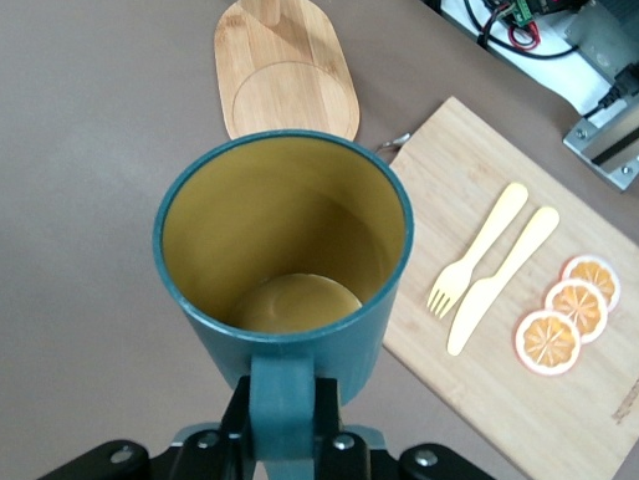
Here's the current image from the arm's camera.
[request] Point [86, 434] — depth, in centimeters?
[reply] About 40.0 centimeters from the camera.
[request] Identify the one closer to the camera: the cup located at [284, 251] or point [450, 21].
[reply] The cup located at [284, 251] is nearer the lens.
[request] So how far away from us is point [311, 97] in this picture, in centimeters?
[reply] Approximately 49.6 centimeters.
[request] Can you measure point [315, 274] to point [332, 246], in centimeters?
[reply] About 2.3 centimeters, straight-line.
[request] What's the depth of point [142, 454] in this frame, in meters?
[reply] 0.112 meters, roughly.
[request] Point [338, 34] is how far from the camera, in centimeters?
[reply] 53.0 centimeters, roughly.
